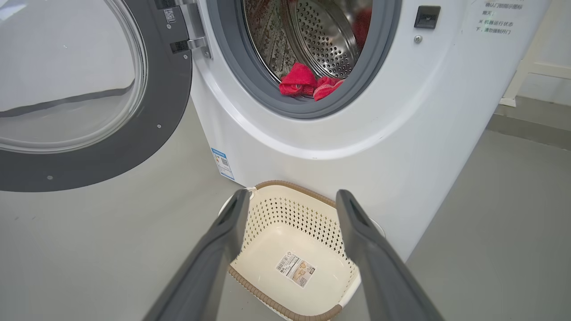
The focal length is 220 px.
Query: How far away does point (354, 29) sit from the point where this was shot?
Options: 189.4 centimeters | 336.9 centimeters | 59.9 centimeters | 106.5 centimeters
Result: 59.9 centimeters
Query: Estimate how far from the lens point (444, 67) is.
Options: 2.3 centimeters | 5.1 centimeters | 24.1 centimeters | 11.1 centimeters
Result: 24.1 centimeters
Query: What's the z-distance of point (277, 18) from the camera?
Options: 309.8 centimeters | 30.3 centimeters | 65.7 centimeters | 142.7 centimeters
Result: 65.7 centimeters
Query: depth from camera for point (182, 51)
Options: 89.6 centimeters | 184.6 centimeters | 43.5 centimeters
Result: 43.5 centimeters
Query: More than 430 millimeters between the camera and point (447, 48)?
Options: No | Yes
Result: No
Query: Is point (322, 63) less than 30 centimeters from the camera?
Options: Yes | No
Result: No
